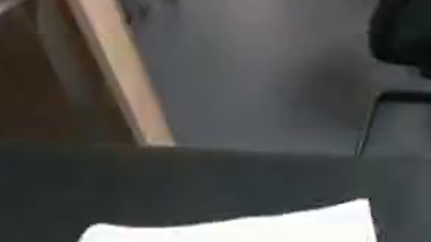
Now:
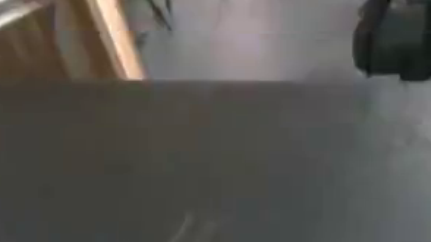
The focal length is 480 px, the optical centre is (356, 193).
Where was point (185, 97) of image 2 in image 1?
[163, 182]
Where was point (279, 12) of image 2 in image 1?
out of view
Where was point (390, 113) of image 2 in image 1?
out of view
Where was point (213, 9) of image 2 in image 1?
out of view
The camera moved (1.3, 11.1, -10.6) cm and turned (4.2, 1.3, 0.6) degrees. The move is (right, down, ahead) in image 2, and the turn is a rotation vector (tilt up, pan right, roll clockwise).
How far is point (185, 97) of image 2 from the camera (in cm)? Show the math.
Match in image 1: (163, 182)
Lens distortion: small
Without the rotation = (163, 182) rotated by (-4.2, -1.3, -0.6) degrees = (150, 219)
Shift in y = 219 − 97 = 122 px
Pixels from centre = 219 − 193 = 26 px
Depth = (focal length × move down − pixels from centre × move ahead) ÷ shift = (480 × 11.1 − 26 × (-10.6)) ÷ 122 = (5328 − (-275.6)) ÷ 122 = 5603.6 ÷ 122 = 45.9 cm
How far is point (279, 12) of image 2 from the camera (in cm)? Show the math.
Match in image 1: out of view, so can't triangulate
Depth ≈ 338.7 cm
